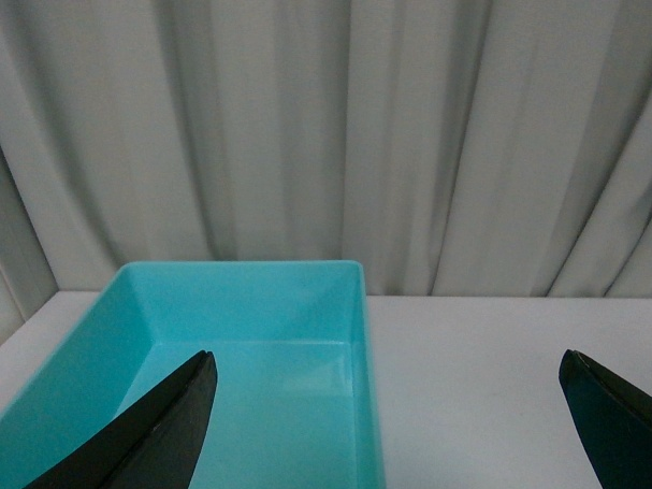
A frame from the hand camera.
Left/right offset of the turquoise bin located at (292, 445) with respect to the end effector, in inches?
It comes to 2.1 inches left.

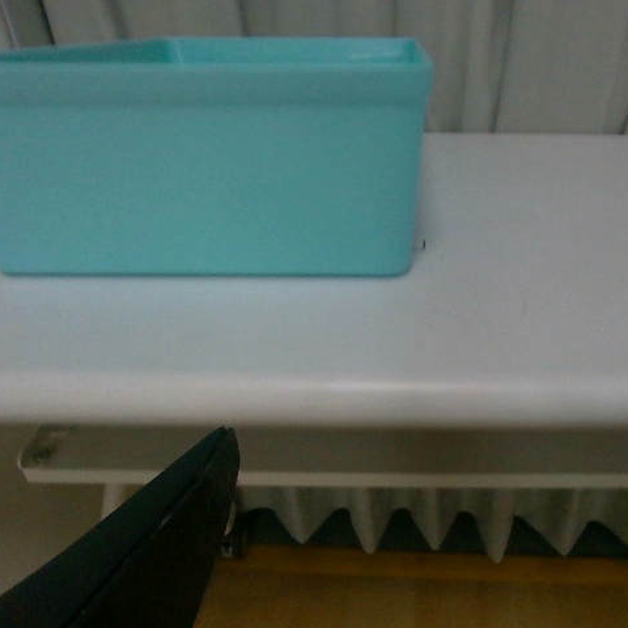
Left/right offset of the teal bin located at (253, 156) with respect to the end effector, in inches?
It comes to 3.2 inches left.

